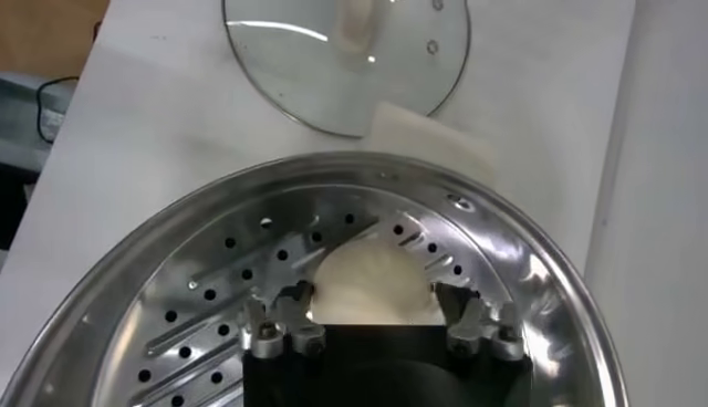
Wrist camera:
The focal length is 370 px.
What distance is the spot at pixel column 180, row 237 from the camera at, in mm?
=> It's about 231 mm away.
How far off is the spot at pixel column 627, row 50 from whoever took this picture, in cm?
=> Somewhere near 48.3 cm.
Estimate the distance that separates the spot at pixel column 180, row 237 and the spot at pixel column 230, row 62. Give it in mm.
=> Looks like 235 mm.
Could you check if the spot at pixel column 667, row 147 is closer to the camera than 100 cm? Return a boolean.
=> true
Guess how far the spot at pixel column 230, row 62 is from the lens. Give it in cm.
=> Roughly 38.9 cm from the viewpoint.
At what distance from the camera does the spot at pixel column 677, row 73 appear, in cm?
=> Its depth is about 42.9 cm.
